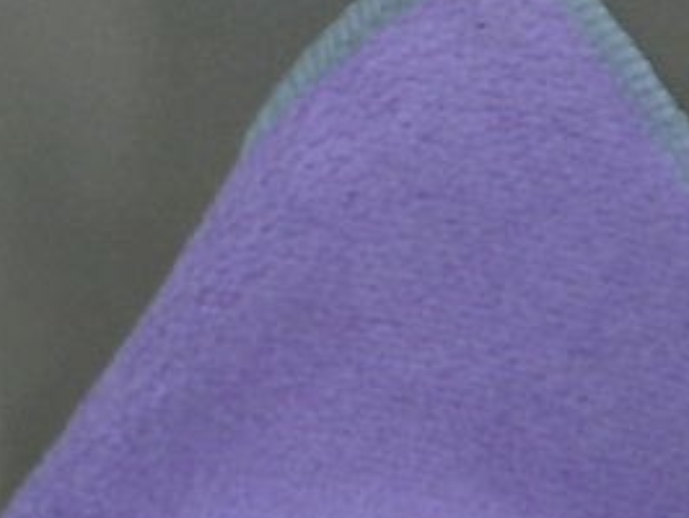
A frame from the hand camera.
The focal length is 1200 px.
1. Taking depth into account, what's the distance between the spot at [143, 45] and the spot at [293, 483]?
70mm.
2. Is the spot at [159, 426] less than 290mm from the camera?
Yes.
3. In this picture, how far from the camera is the spot at [609, 63]?
174mm.
4. What's the camera depth reading for the spot at [674, 154]?
174mm.
5. The spot at [674, 154] is how far from the spot at [335, 444]?
66mm.
6. how far away is the spot at [335, 444] from the camera in this shot
181mm.
